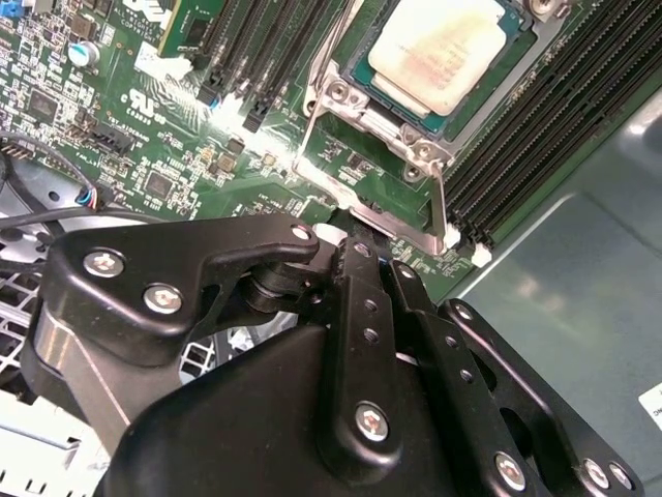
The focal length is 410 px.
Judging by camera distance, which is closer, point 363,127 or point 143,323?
point 143,323

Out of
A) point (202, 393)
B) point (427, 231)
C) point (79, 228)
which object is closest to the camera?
point (202, 393)

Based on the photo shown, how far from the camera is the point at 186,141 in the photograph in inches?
7.48

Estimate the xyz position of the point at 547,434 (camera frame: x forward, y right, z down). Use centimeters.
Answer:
(9.0, 4.9, 4.2)

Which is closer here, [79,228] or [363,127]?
[363,127]

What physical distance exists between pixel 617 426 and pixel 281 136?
16.6cm

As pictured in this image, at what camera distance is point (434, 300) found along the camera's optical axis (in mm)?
237

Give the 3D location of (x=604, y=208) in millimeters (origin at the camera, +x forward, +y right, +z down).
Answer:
(170, 115, -16)

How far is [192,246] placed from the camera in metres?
0.086

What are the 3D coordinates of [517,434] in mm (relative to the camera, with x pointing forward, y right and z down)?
(98, 45, 45)

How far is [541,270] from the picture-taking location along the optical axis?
0.185 metres

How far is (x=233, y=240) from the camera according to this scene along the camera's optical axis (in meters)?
0.096

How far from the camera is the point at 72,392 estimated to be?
70mm

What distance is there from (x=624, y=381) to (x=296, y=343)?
0.117 m

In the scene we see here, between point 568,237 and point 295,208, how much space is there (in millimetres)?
127

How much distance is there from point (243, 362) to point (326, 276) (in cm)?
4.8

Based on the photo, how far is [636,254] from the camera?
0.487 feet

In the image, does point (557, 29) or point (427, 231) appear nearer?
point (557, 29)

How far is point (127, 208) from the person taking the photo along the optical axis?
208 mm

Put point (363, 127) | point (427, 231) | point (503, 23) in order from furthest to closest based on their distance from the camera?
1. point (427, 231)
2. point (363, 127)
3. point (503, 23)

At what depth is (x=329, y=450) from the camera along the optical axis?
5.9cm

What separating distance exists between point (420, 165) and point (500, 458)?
0.469 feet

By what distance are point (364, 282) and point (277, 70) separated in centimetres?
10.8
